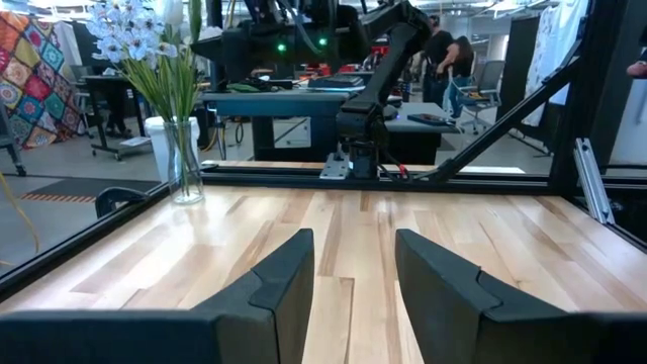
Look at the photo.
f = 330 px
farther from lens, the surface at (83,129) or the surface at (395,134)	surface at (83,129)
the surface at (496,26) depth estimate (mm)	4161
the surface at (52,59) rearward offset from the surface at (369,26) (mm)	3986
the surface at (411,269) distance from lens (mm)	90
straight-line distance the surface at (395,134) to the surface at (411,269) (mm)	867
